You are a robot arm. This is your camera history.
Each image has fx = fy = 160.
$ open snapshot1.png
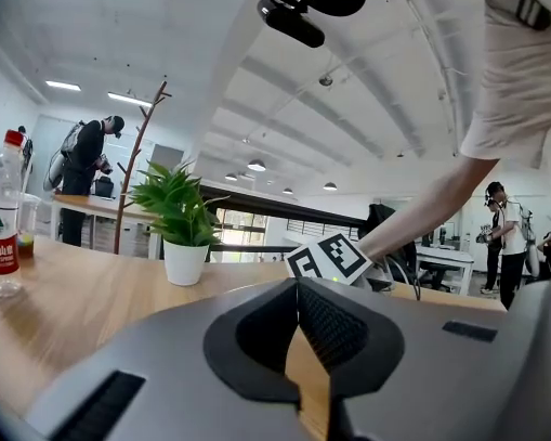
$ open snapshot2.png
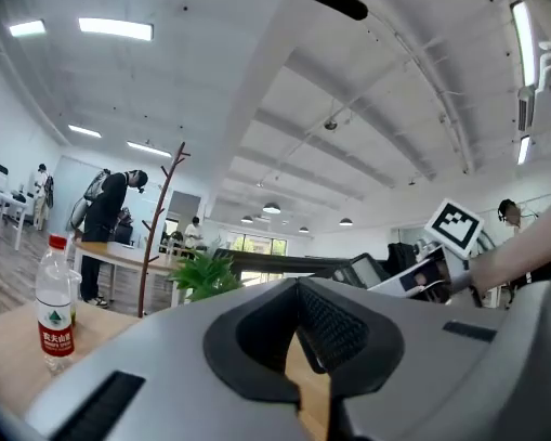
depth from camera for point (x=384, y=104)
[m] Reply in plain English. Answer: In this image, the depth of point (x=384, y=104) is roughly 2.11 m.
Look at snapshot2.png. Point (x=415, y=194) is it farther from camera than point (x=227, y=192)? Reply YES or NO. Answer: NO
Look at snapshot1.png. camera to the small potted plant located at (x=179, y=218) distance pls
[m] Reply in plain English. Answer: The small potted plant located at (x=179, y=218) sits 0.34 m from the camera.
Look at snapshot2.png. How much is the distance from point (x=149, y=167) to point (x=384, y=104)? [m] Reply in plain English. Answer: From point (x=149, y=167) to point (x=384, y=104) it is 6.26 m.
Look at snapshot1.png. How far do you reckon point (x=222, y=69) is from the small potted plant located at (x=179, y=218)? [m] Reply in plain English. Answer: Going straight from point (x=222, y=69) to the small potted plant located at (x=179, y=218) covers 1.60 m.
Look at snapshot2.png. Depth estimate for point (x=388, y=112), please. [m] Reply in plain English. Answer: In camera coordinates, point (x=388, y=112) has a depth of 2.25 m.
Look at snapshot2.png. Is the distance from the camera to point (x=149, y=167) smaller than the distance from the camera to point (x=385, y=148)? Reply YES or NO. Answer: NO
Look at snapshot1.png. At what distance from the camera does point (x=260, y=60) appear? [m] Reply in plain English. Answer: The image puts point (x=260, y=60) at a depth of 2.26 m.
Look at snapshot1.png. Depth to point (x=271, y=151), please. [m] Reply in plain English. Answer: The depth of point (x=271, y=151) is 5.78 m.
